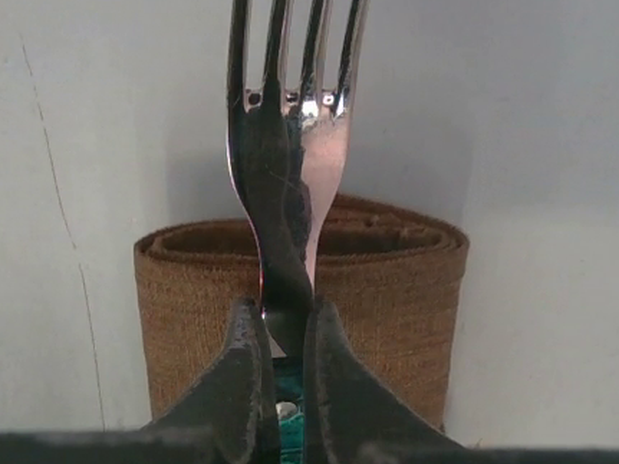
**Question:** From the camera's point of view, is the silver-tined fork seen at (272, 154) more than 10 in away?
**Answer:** No

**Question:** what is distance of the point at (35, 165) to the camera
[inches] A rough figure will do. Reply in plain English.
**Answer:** The depth of the point at (35, 165) is 8 in.

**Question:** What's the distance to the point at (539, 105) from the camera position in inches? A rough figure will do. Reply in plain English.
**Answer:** In camera coordinates, the point at (539, 105) has a depth of 7 in.

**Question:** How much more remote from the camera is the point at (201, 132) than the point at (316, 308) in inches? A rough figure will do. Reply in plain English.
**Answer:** Along the depth axis, the point at (201, 132) lies beyond the point at (316, 308) by 2 in.

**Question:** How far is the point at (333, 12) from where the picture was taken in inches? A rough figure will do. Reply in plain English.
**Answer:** Looking through the camera, the point at (333, 12) is about 7 in away.

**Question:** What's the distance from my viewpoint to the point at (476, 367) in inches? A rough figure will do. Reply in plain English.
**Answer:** The estimated depth of the point at (476, 367) from the camera is 8 in.

